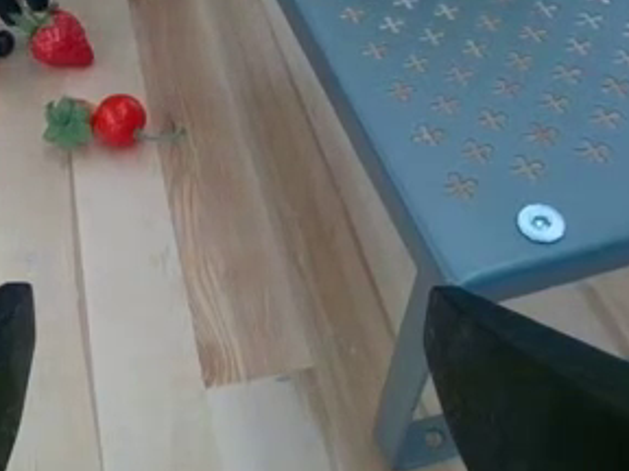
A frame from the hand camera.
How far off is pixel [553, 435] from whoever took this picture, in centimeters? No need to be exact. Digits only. 9
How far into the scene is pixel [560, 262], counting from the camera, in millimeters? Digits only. 158
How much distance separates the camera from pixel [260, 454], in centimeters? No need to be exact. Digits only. 26
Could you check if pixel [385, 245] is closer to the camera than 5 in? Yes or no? No
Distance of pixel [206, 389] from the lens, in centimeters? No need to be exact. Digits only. 27
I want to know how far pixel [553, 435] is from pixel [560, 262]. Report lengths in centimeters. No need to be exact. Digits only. 8
